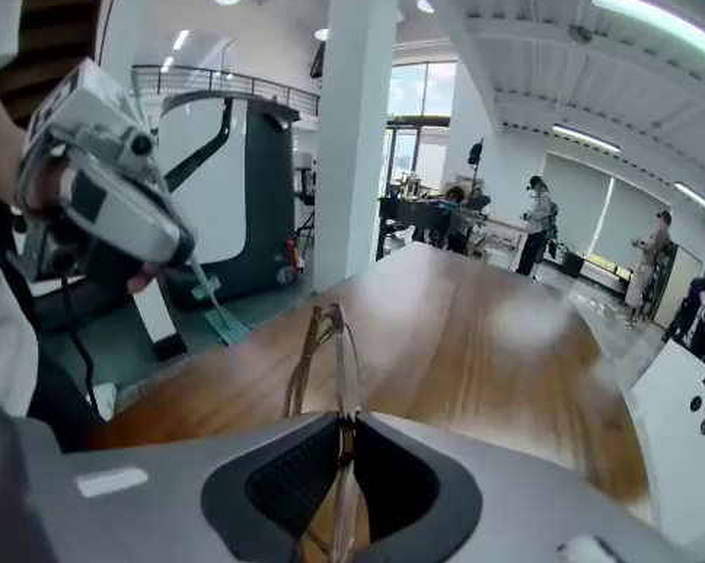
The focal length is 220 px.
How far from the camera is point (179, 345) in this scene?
746mm

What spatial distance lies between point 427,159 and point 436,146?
40.1 centimetres

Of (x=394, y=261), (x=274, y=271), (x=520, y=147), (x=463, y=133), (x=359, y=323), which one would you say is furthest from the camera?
(x=463, y=133)

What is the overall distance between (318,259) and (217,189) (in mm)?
622

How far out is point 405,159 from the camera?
18.249ft

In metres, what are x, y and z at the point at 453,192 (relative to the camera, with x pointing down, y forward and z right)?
(-1.002, 2.280, 1.118)

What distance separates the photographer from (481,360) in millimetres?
284

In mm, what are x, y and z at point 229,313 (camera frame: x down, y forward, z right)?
(154, 1022, -627)

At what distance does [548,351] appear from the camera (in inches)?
12.22

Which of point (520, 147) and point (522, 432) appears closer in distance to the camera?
point (522, 432)

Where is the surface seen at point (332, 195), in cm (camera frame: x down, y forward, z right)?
(-41.1, 102.3, -9.2)

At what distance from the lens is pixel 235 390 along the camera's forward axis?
0.202 metres

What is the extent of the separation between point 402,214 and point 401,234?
2.002 metres

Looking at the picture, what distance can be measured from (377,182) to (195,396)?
1.123m

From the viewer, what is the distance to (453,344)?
0.314m

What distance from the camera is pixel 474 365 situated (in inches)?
10.76

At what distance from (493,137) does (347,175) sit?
5.323 meters

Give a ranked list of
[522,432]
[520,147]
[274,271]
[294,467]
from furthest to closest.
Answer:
[520,147]
[274,271]
[522,432]
[294,467]

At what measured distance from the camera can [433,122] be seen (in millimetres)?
4855

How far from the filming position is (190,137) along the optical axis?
0.748m

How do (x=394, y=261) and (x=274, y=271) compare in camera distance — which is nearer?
(x=394, y=261)

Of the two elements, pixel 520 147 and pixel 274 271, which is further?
pixel 520 147

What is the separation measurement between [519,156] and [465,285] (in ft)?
18.198
